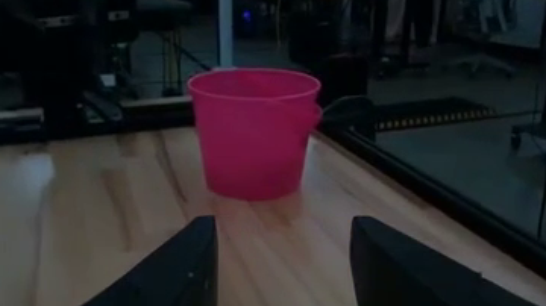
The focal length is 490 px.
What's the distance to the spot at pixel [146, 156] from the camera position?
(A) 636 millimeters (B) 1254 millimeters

A

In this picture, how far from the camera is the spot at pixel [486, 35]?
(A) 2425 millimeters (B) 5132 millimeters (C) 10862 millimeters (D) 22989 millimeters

B

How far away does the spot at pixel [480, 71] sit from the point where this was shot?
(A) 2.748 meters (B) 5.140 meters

B

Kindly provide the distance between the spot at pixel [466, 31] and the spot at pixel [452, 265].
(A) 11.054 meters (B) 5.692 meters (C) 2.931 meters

B

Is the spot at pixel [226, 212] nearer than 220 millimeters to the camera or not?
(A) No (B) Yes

A

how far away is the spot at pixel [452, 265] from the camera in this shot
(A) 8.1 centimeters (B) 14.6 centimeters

A

